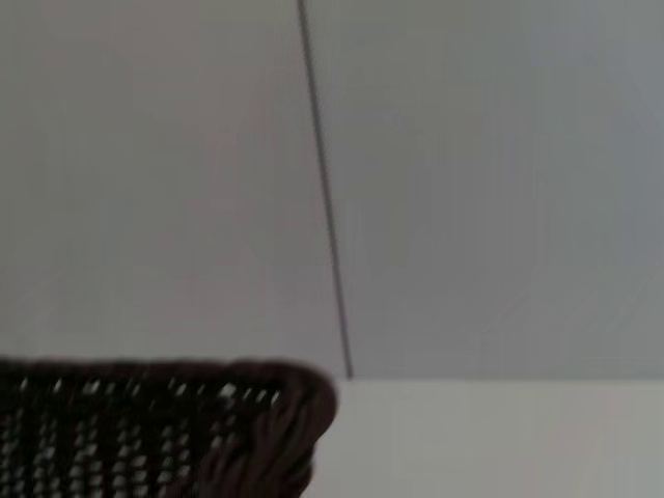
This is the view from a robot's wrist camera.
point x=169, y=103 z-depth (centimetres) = 48
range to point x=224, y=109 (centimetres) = 47
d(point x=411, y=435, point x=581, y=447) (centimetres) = 12
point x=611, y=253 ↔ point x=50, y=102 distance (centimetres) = 44
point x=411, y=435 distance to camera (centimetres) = 49
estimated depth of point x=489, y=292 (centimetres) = 49
